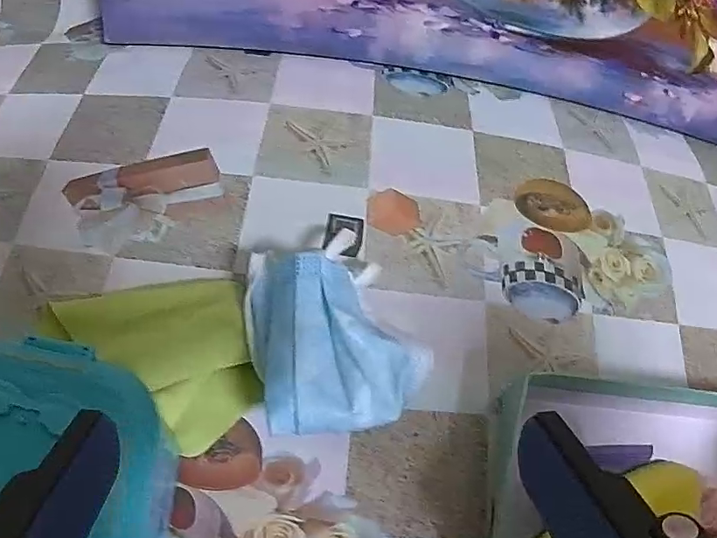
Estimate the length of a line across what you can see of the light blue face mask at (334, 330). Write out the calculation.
True size: about 8.1 cm
Edge pixels: (314, 250), (359, 430)
Size in pixels = sqrt((359 - 314)^2 + (430 - 250)^2) = 186 px
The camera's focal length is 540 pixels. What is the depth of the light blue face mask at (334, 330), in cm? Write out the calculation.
Distance from the camera = focal length * true size / size in pixels = 540 * 8.1 / 186 = 23.5 cm
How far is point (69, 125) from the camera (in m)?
0.320
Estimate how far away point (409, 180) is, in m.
0.308
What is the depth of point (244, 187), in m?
0.299
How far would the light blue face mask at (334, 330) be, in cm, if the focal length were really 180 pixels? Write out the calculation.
Distance from the camera = focal length * true size / size in pixels = 180 * 8.1 / 186 = 7.8 cm
